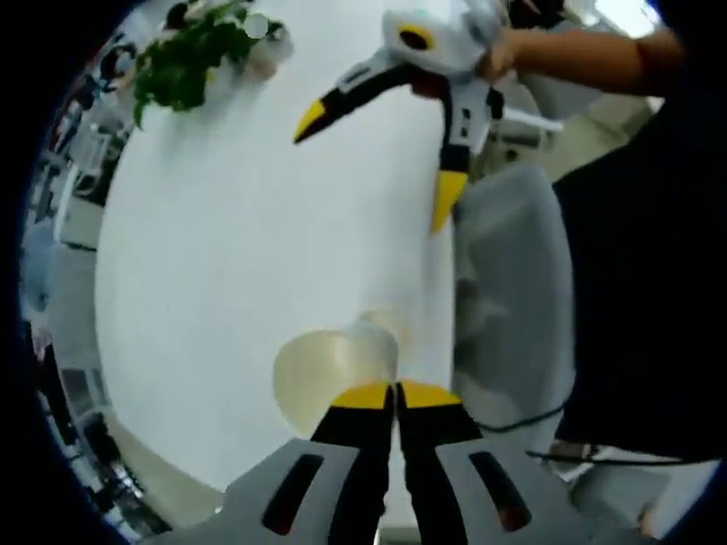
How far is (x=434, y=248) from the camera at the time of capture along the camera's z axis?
0.374 meters

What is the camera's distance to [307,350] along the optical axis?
0.108 m

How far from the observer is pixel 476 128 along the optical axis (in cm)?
15.0

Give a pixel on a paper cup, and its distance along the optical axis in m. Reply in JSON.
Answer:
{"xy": [324, 371], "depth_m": 0.106}

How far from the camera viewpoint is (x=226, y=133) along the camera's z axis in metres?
0.387

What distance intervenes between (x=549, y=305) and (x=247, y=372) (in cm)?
48.3

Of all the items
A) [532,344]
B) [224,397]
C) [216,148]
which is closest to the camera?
[532,344]

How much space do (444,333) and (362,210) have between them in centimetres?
23.4

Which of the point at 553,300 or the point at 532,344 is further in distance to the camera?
the point at 532,344

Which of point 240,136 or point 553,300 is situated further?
point 240,136

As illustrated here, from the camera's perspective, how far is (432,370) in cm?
36.2

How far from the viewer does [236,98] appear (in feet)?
1.295

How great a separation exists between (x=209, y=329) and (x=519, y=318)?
52.5cm

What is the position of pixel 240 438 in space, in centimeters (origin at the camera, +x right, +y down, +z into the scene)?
(-30.7, 32.9, 34.6)

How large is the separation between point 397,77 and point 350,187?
0.761ft

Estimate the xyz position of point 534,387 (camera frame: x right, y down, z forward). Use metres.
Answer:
(0.190, 0.142, 0.252)

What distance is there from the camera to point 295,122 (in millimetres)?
388

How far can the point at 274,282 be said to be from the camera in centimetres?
36.8

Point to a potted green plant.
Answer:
[193, 57]

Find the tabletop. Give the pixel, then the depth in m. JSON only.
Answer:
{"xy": [249, 226], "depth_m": 0.373}
